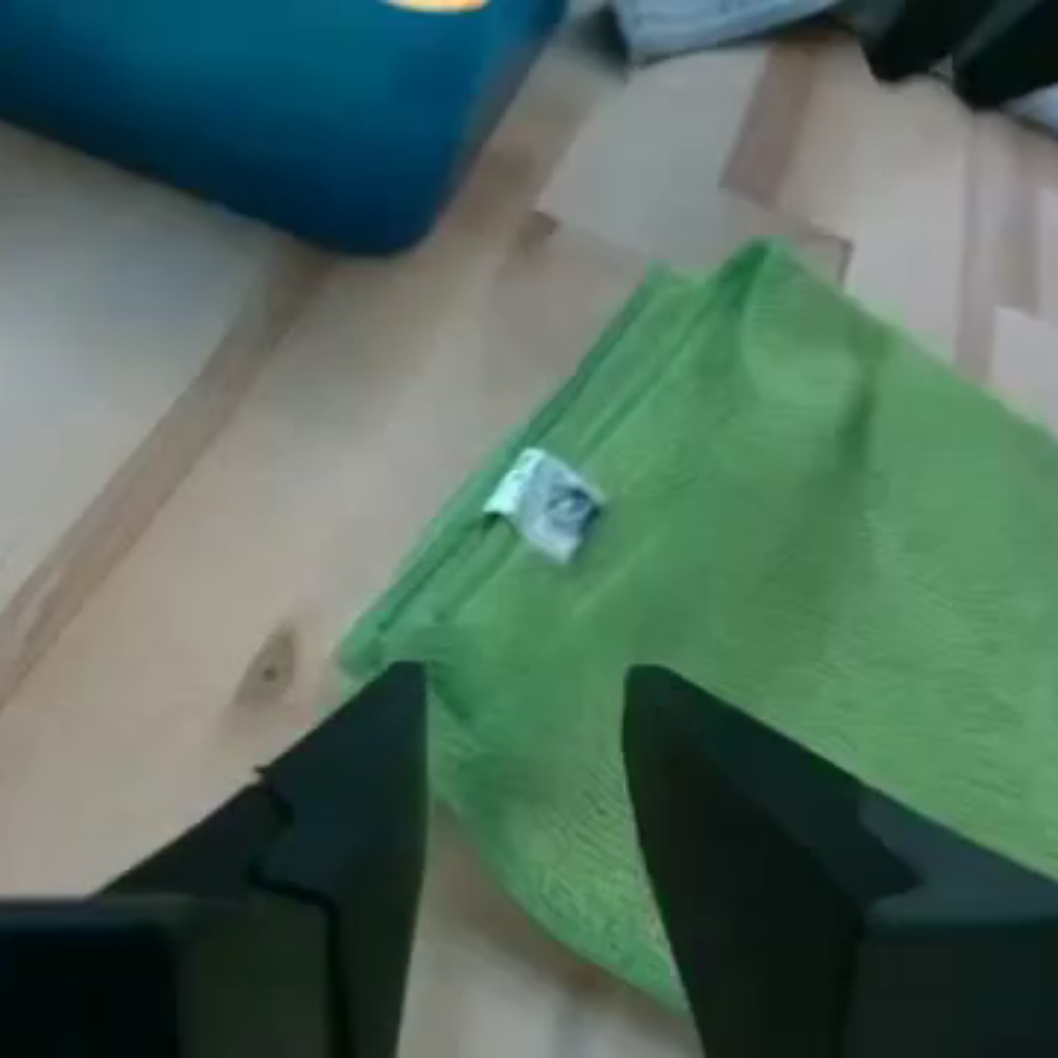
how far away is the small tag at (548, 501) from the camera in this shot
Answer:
Around 18.9 cm.
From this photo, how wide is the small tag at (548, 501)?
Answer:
Around 2.0 cm.
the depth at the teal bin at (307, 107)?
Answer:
Around 20.6 cm.
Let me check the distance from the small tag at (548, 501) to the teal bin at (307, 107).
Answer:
Around 10.1 cm.
